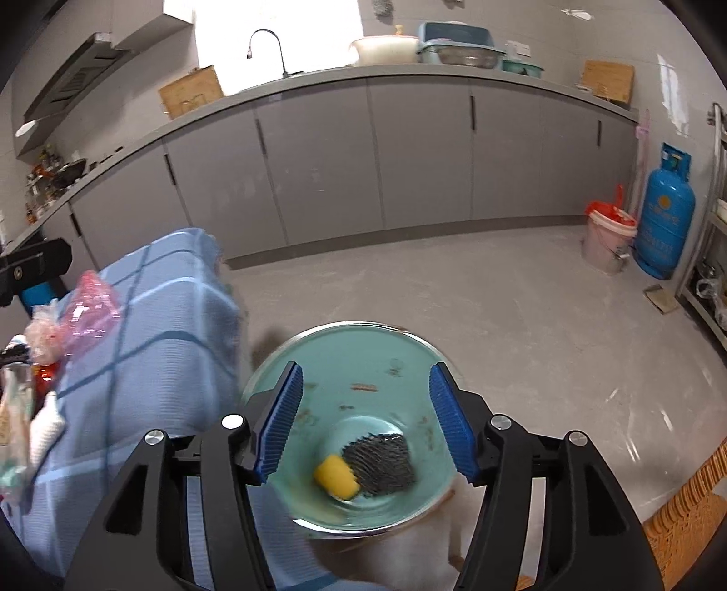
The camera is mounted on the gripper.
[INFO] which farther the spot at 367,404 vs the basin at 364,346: the spot at 367,404
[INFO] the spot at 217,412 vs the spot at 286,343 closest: the spot at 217,412
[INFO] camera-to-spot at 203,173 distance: 924 mm
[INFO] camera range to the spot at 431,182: 1066 mm
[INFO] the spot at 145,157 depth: 809 mm
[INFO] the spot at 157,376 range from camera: 158 mm
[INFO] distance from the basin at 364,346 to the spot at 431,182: 959 mm
